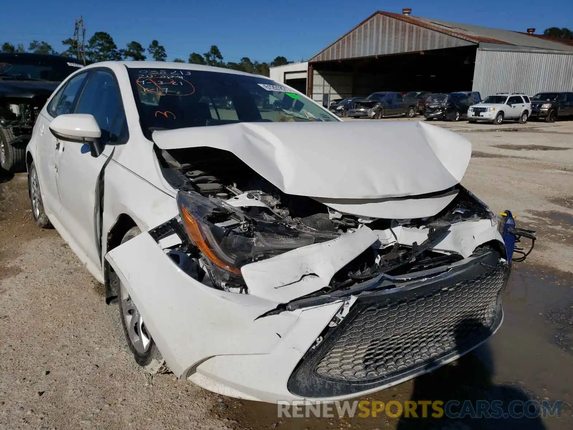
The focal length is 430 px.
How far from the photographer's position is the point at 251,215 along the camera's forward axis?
7.06 ft

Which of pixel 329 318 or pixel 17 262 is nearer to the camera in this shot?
pixel 329 318

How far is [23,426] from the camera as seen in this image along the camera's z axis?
202 centimetres

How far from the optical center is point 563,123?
2437 cm

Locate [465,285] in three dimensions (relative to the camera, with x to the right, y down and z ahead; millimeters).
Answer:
(853, 335, 2036)

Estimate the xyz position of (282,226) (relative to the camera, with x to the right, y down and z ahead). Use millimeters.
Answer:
(-19, 54, 2064)

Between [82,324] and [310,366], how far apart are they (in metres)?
1.88

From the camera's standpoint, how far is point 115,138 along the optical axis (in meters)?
2.74

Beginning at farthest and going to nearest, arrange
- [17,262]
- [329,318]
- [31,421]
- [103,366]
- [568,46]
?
[568,46], [17,262], [103,366], [31,421], [329,318]

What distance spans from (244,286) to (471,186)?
6154mm

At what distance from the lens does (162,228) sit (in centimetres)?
202

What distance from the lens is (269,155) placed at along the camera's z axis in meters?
2.14

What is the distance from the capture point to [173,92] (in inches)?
120

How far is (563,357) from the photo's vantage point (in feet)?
8.83

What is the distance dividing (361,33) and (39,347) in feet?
108

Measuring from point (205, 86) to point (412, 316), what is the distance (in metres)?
2.29

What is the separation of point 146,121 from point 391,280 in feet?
5.97

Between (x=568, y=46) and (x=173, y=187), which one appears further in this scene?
(x=568, y=46)

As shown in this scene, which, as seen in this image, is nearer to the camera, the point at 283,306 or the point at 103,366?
the point at 283,306

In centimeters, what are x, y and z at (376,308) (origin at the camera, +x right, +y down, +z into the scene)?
(37, 38, 175)

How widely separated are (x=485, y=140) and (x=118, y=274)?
1495 cm

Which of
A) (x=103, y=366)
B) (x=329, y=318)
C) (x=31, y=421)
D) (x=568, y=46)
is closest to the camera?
(x=329, y=318)

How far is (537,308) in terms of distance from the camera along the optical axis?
328 cm
